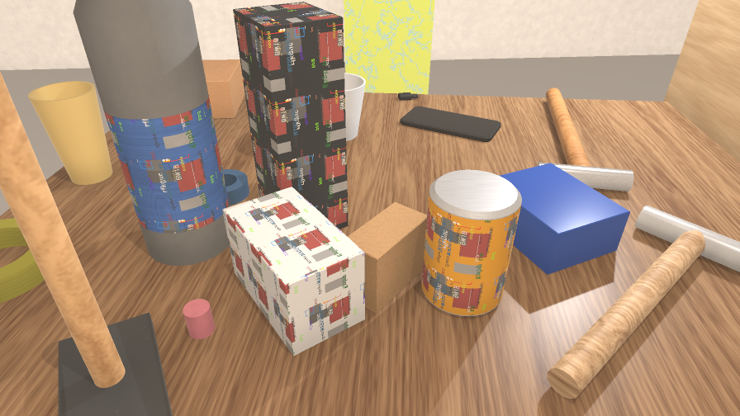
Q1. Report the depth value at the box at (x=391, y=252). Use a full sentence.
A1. The box at (x=391, y=252) lies at roughly 40.7 cm from the camera.

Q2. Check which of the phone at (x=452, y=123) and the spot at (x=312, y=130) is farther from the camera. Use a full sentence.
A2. Between the phone at (x=452, y=123) and the spot at (x=312, y=130), the object deeper in the scene is the phone at (x=452, y=123).

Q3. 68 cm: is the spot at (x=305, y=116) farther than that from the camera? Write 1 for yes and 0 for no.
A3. 0

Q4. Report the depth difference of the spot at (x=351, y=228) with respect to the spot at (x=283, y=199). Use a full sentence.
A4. The spot at (x=351, y=228) is more remote from the camera than the spot at (x=283, y=199) by 9.2 cm.

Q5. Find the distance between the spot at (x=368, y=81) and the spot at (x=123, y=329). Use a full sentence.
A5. The estimated distance from the spot at (x=123, y=329) to the spot at (x=368, y=81) is 253.7 cm.

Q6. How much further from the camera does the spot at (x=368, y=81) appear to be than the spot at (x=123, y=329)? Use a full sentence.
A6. In this image, the spot at (x=368, y=81) is behind the spot at (x=123, y=329) by roughly 239.1 cm.

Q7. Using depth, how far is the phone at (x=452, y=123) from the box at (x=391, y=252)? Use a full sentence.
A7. In the real scene, the phone at (x=452, y=123) and the box at (x=391, y=252) are separated by 40.4 cm, point to point.

